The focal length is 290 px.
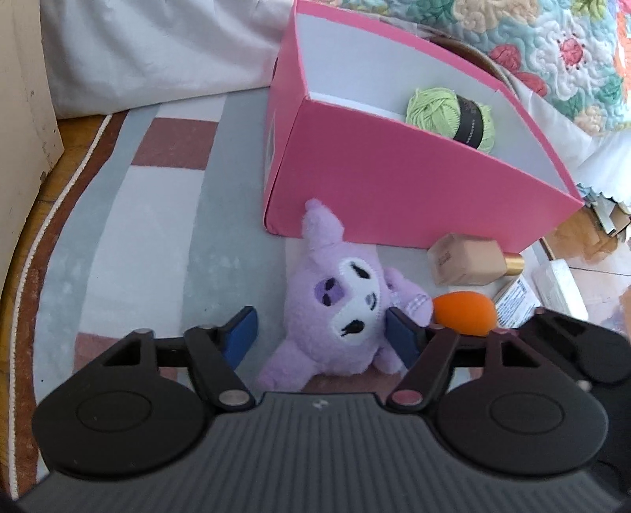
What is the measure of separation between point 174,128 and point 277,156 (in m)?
0.143

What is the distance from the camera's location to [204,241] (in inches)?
7.13

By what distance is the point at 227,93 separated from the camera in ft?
0.911

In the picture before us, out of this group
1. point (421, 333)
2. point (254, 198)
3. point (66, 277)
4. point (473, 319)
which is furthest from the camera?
point (254, 198)

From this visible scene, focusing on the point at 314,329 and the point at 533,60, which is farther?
the point at 533,60

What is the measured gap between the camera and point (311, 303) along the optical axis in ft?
0.476

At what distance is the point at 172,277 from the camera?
162mm

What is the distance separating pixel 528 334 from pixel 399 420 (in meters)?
0.137

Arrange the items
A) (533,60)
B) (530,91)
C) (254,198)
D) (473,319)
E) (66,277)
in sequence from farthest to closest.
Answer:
(530,91) → (533,60) → (254,198) → (473,319) → (66,277)

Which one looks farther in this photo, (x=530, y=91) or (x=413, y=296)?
(x=530, y=91)

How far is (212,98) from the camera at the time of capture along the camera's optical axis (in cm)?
26.6

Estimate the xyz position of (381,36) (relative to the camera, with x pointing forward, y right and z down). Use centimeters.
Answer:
(24.7, 6.6, -21.7)

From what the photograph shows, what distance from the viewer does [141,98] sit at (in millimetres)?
221

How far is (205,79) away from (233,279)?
8.22 inches

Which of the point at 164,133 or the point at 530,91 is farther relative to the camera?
the point at 530,91

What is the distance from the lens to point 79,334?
0.399 feet

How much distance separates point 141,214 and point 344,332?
15.3cm

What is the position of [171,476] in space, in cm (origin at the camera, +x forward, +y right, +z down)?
(3.6, -2.7, 4.2)

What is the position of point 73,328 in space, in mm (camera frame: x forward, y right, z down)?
(122, -142, 49)

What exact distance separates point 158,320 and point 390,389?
0.474 feet

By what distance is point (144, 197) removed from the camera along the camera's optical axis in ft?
0.603

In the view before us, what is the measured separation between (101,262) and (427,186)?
207 millimetres

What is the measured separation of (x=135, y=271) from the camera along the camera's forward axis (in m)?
0.155
